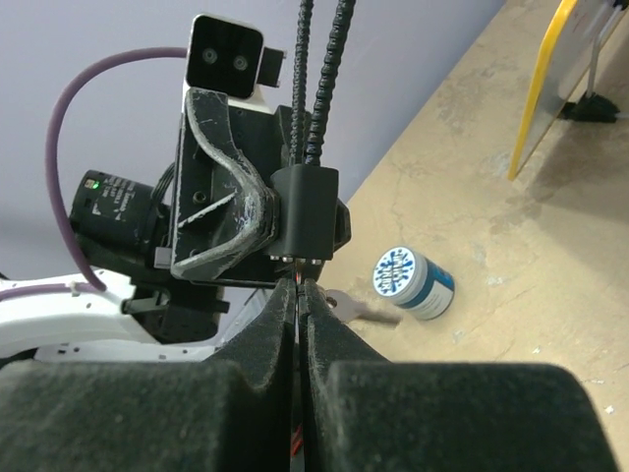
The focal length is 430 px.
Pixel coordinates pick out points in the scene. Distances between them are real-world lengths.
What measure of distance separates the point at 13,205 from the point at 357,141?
54.2 cm

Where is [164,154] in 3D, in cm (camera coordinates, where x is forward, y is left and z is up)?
(63.9, 22.6, 12.2)

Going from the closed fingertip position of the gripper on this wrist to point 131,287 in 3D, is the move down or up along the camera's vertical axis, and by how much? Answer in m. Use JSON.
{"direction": "down", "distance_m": 0.024}

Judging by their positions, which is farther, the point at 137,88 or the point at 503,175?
the point at 137,88

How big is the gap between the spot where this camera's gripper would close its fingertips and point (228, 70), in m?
0.163

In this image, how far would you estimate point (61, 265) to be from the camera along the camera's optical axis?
0.681 m

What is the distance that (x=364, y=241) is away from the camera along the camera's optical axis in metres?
0.655

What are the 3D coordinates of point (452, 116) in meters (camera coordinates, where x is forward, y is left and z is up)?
(0.627, -0.200, 0.173)

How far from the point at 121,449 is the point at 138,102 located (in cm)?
64.6

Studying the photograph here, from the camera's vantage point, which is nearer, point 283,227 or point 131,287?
point 283,227

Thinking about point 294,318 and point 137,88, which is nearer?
point 294,318

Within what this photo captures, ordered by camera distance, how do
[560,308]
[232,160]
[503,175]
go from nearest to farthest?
[232,160] < [560,308] < [503,175]

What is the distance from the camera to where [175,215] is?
210 millimetres

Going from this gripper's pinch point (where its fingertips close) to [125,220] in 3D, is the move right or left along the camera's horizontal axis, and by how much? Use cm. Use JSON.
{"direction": "left", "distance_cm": 11.6}

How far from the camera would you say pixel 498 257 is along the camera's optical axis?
0.465 meters

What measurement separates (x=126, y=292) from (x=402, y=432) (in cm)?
34.9

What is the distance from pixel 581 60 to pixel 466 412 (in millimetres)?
432

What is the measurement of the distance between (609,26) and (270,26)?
407 millimetres

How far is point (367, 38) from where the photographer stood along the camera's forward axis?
65.1cm

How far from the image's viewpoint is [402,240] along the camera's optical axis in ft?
1.937

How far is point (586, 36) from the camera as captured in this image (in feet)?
1.022

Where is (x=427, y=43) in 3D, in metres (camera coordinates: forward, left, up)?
(0.680, -0.177, 0.303)

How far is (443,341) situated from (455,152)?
262 mm

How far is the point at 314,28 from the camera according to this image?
622 millimetres

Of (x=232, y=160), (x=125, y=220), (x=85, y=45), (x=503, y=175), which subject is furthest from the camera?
(x=85, y=45)

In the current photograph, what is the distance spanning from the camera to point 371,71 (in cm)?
67.6

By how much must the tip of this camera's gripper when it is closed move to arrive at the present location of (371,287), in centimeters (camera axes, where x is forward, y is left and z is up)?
(44.7, -8.5, -5.4)
